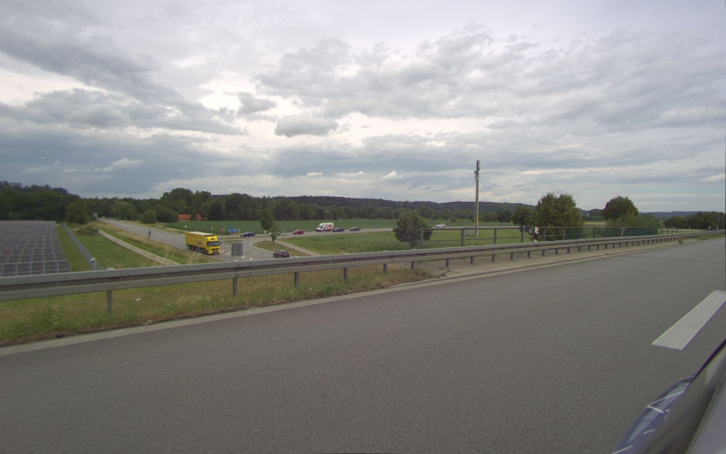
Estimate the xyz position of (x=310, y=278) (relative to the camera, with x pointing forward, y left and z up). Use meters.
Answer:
(9.51, 1.20, -1.35)

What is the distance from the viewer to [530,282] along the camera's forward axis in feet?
31.3

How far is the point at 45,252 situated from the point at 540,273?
7085 centimetres

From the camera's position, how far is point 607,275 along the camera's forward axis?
11001mm

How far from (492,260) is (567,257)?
4.23 m

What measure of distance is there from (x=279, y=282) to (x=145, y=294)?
9.42 feet

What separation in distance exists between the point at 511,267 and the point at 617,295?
14.4 ft

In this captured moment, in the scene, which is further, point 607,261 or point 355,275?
point 607,261

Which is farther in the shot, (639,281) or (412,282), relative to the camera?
(639,281)

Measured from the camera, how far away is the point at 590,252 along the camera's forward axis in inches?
701

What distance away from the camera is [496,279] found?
991 cm

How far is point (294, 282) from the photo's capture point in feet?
29.5

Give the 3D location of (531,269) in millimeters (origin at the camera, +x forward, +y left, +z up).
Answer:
(12165, -5618, -1466)

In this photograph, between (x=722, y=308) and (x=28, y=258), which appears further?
(x=28, y=258)

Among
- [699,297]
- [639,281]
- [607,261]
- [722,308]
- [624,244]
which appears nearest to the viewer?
[722,308]

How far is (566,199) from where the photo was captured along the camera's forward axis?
60623 mm

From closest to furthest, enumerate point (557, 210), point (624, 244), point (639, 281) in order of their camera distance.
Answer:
point (639, 281) < point (624, 244) < point (557, 210)

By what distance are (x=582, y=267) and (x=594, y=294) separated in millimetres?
5745

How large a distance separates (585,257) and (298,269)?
13949 mm

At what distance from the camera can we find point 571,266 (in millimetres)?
13230

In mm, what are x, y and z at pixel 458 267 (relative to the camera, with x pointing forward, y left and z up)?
(11731, -3124, -1339)

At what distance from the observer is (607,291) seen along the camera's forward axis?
8.27 m

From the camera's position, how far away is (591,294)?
8.00m
